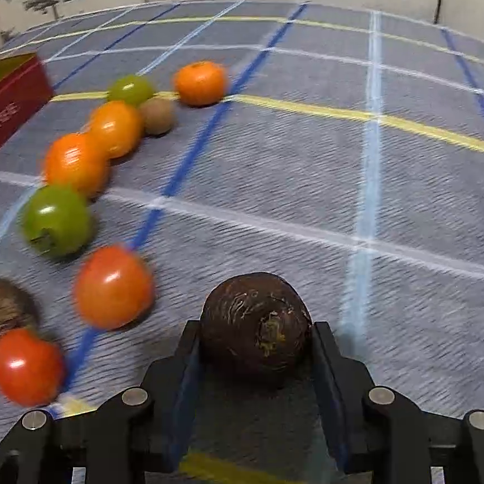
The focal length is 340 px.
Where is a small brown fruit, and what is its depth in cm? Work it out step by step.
Pixel: (253, 321)
Edges: (202, 312), (309, 339)
Size in pixels = √((309 - 202)² + (339 - 312)²) = 110 px
True size ≈ 3.6 cm
Depth = focal length × true size / size in pixels = 340 × 3.6 / 110 = 11.1 cm
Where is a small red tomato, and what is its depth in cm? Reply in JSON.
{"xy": [28, 364], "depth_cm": 9.9}
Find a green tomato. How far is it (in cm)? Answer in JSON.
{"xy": [56, 218], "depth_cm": 13.6}
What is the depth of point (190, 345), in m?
0.101
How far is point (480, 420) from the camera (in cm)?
6.1
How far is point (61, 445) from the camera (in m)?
0.061
